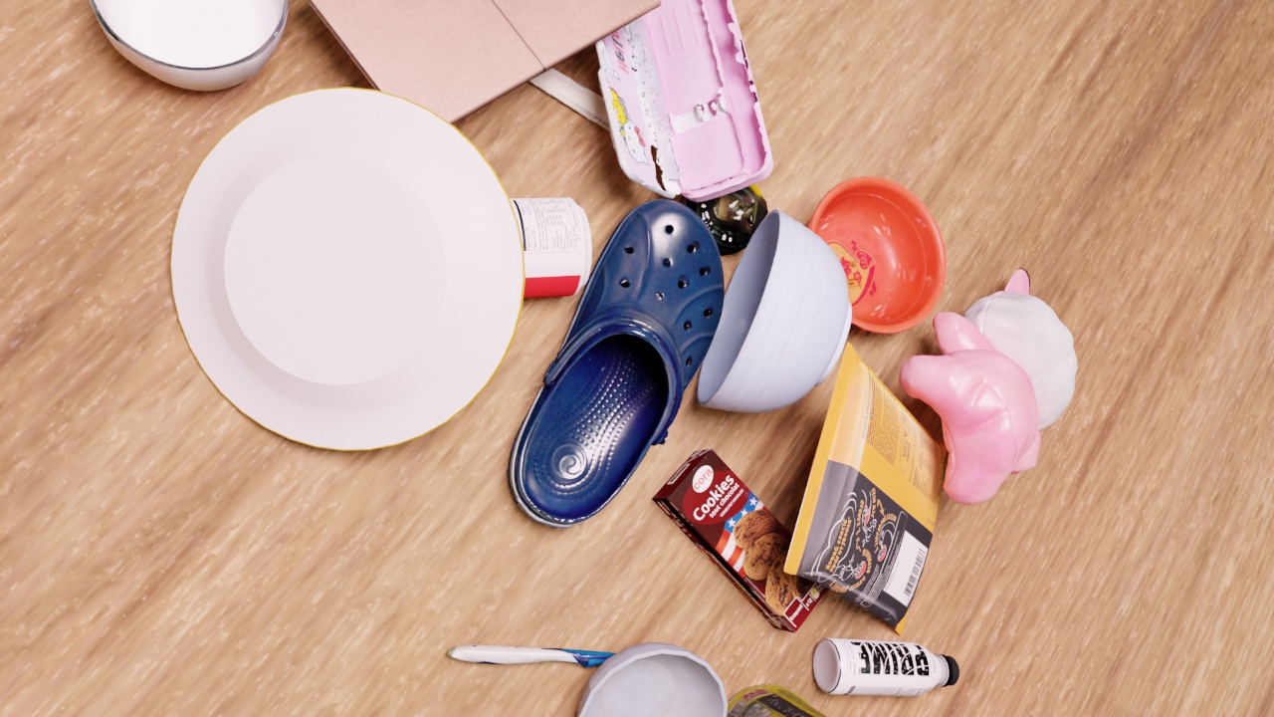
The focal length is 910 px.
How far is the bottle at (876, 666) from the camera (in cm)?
70.8
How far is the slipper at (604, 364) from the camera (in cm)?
64.3
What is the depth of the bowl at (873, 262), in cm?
75.3
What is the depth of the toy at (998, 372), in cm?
73.6
